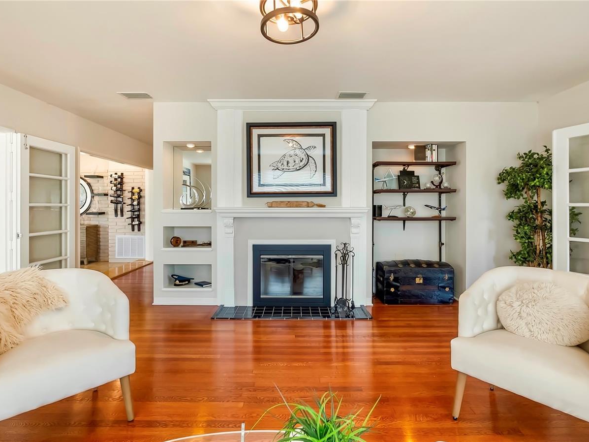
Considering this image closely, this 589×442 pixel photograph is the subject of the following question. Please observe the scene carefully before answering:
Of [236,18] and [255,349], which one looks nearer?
[236,18]

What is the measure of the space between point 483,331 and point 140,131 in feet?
16.7

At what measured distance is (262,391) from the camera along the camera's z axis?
77.1 inches

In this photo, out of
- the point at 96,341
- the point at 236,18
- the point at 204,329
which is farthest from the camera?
the point at 204,329

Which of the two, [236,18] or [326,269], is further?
[326,269]

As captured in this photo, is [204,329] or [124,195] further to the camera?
[124,195]

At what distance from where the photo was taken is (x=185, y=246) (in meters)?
3.94

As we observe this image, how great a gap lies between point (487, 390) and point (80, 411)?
2437mm

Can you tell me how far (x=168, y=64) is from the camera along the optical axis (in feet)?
8.77

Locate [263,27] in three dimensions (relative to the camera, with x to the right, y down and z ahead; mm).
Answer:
(-178, -1113, 1800)

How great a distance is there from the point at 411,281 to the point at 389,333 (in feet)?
3.48

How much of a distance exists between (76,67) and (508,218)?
14.9 feet

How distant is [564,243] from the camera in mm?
2942

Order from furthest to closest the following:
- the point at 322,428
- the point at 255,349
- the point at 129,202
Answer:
the point at 129,202
the point at 255,349
the point at 322,428

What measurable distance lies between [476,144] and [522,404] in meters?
2.82

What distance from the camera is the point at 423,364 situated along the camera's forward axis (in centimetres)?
229

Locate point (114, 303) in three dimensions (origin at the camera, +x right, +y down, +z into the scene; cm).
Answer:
(-102, 47, 178)

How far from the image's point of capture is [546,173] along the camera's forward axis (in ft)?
9.98

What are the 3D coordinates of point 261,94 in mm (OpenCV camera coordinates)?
(-352, -1357, 3355)

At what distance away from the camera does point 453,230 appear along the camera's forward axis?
3968mm

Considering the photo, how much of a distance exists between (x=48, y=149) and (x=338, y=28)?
3.47 metres

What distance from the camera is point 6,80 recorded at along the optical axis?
3.00 metres

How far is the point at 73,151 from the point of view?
3967 mm
